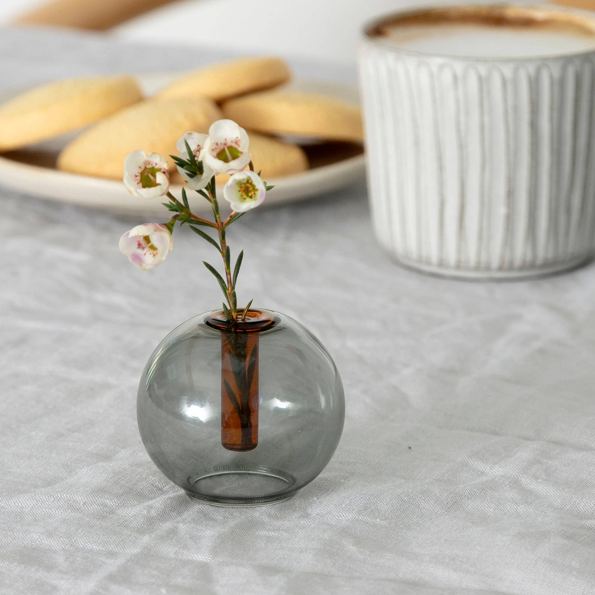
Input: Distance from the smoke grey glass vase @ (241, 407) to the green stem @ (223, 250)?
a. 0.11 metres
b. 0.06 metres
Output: b. 0.06 metres
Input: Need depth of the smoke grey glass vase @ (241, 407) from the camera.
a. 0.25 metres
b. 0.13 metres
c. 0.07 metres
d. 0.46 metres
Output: d. 0.46 metres
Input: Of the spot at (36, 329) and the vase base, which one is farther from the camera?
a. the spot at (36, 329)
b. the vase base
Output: a. the spot at (36, 329)
